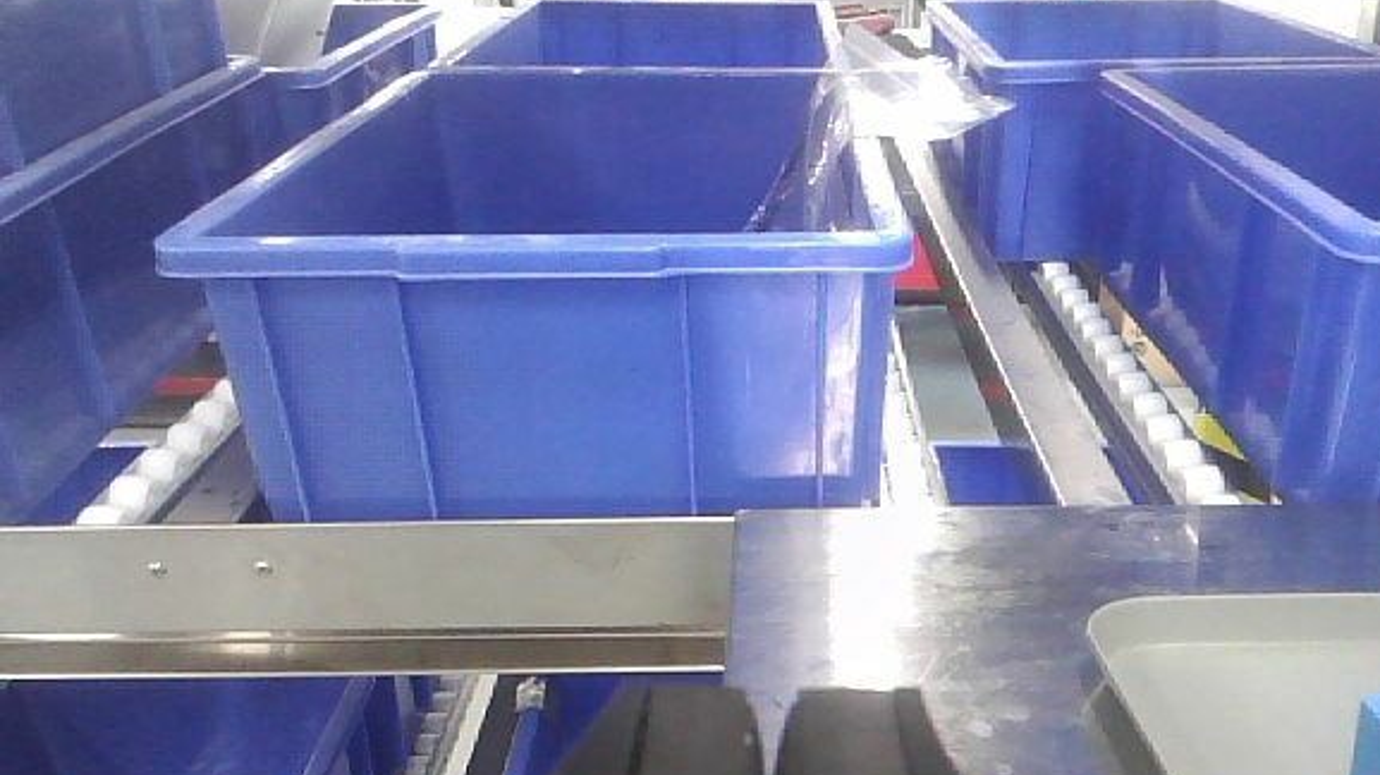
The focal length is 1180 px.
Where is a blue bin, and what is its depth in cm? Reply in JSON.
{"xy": [503, 300], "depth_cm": 55.6}
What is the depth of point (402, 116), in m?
0.881
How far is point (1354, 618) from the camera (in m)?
0.430
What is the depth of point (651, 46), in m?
1.369
